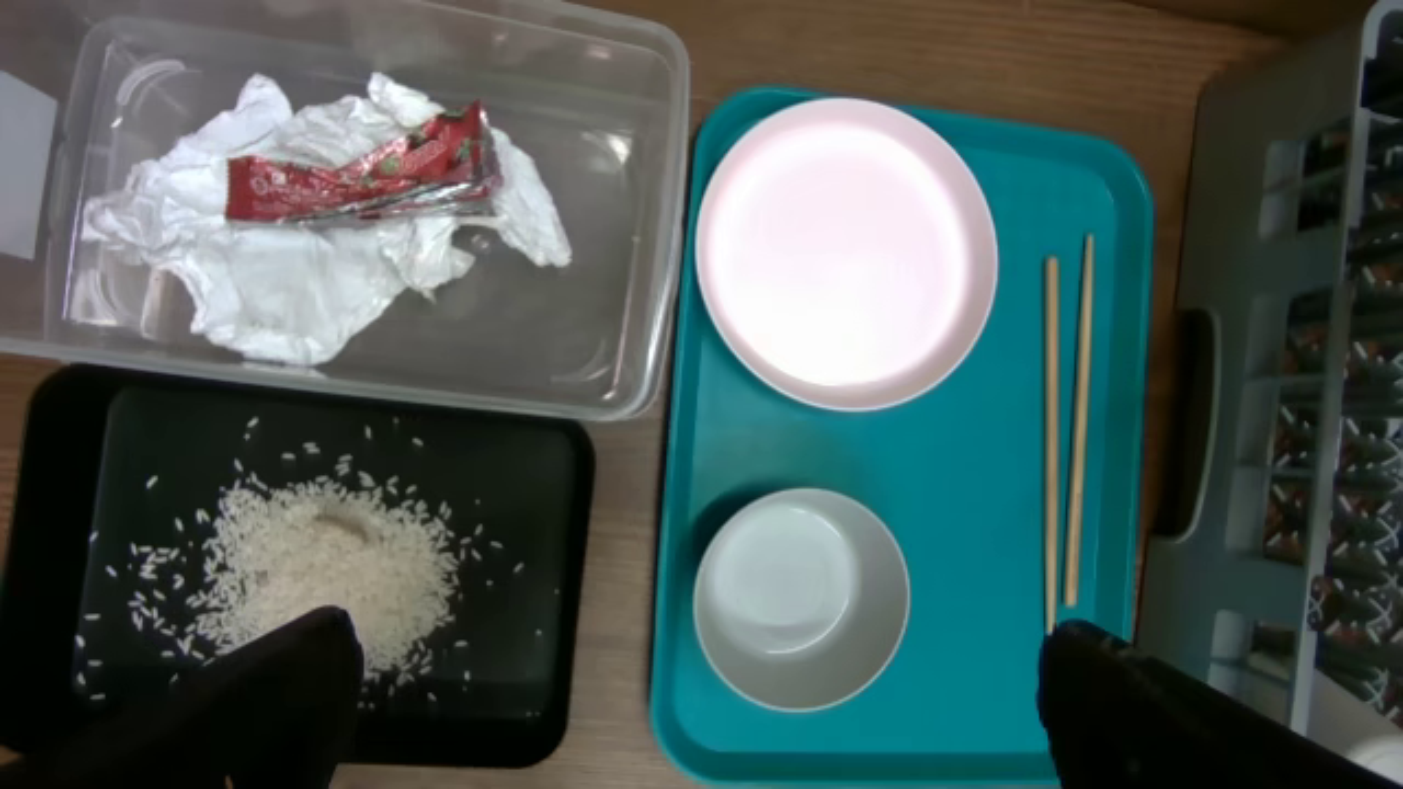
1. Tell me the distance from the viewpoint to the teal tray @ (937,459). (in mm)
450mm
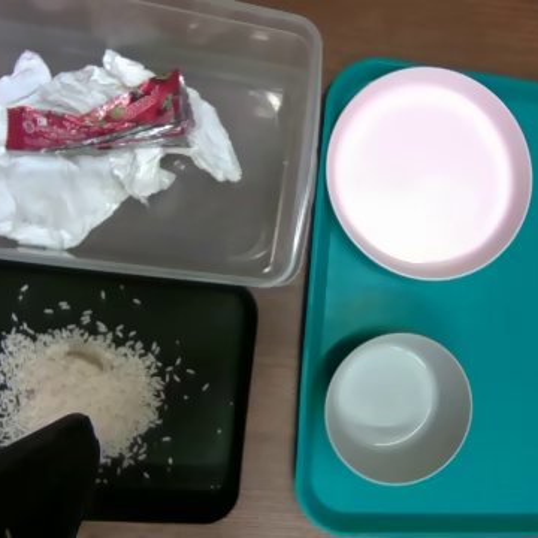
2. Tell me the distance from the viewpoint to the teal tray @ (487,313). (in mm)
449mm
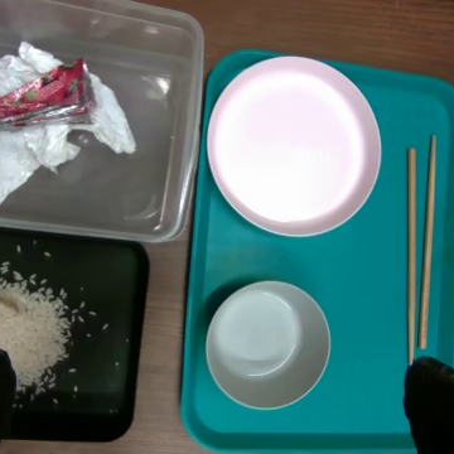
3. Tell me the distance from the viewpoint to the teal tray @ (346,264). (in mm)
449mm
